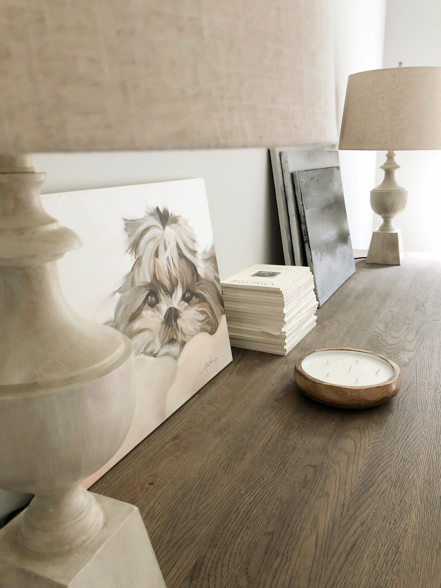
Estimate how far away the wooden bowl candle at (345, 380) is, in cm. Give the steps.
Edges: (293, 378), (400, 378)
Actual size ≈ 21.5 cm
Size in the image = 400 − 293 = 107 px
Focal length ≈ 430 px
Distance = focal length × actual size ÷ size in the image = 430 × 21.5 ÷ 107 = 86.4 cm
